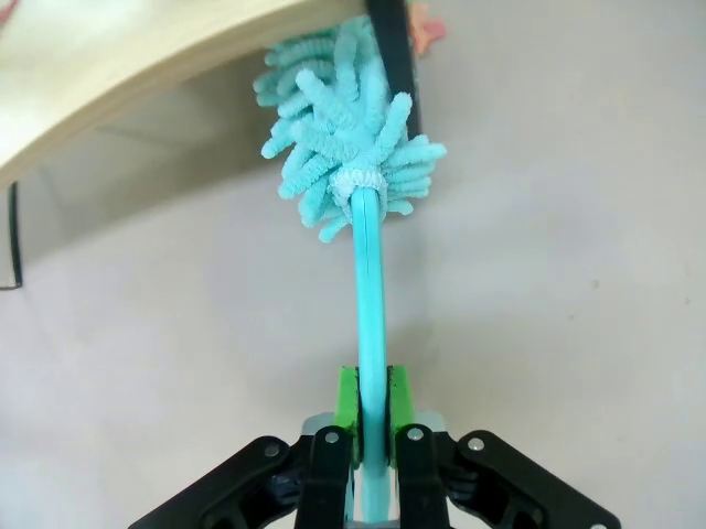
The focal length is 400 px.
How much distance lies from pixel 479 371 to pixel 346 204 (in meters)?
0.15

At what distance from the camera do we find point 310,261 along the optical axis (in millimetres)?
255

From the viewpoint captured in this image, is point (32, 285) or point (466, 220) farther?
point (32, 285)

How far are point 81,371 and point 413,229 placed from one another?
31.3 centimetres

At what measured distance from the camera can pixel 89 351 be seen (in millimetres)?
294

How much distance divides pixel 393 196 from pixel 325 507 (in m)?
0.12

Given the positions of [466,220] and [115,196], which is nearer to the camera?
[466,220]

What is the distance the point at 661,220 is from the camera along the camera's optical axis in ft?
0.69

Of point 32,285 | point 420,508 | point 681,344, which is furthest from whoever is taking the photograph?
point 32,285

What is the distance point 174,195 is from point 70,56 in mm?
175

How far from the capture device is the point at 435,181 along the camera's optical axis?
23.8 centimetres

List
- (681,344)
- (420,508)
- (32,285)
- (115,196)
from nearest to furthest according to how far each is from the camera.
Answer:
1. (420,508)
2. (681,344)
3. (115,196)
4. (32,285)

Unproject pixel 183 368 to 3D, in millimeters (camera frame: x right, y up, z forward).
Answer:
(-126, -72, 275)

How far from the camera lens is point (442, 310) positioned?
0.789ft

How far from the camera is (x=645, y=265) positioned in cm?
21.4

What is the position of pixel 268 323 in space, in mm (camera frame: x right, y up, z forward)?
(-55, -34, 261)

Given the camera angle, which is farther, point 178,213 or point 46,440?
point 46,440

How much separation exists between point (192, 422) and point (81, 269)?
16.6 cm

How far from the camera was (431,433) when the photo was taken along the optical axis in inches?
4.08

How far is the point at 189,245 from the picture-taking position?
27.1 cm

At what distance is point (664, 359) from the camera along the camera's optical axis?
212 mm

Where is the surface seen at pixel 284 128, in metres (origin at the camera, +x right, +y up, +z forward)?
(-0.026, 0.057, 0.148)

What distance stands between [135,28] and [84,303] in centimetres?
27.7
